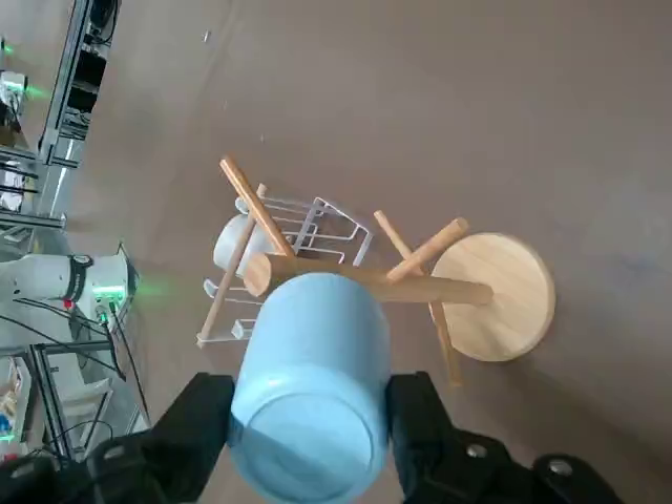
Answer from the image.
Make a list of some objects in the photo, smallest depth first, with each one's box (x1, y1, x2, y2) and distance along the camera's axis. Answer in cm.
- wooden mug tree: [197, 156, 555, 386], 46.1 cm
- white cup: [213, 214, 274, 276], 56.9 cm
- white wire dish rack: [204, 197, 373, 342], 67.5 cm

